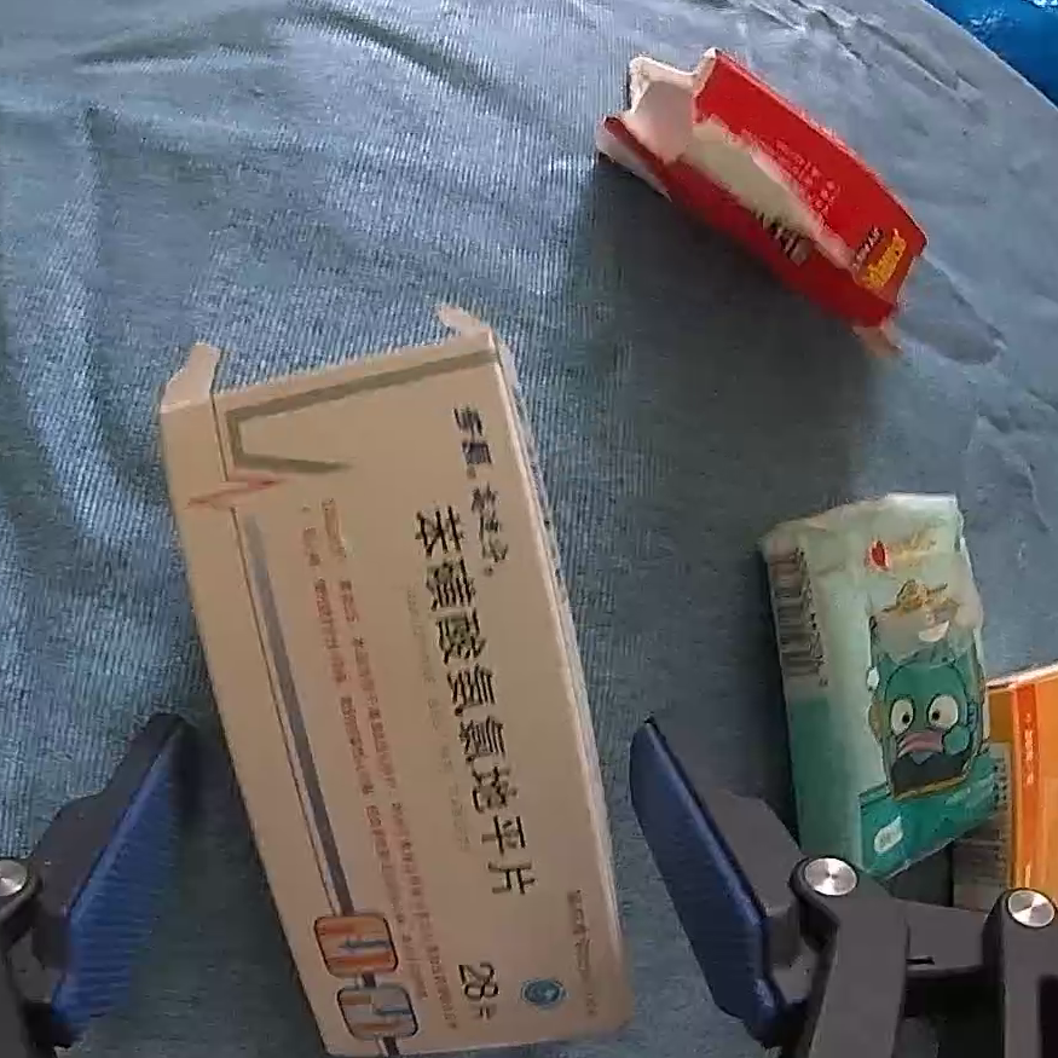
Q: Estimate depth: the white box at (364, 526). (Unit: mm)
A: about 97 millimeters
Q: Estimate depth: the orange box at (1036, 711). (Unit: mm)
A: about 129 millimeters
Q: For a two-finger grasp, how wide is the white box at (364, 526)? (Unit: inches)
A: about 1.9 inches
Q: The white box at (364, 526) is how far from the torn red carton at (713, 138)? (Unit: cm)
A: about 11.7 centimeters
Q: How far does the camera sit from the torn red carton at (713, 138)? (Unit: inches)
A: about 5.3 inches
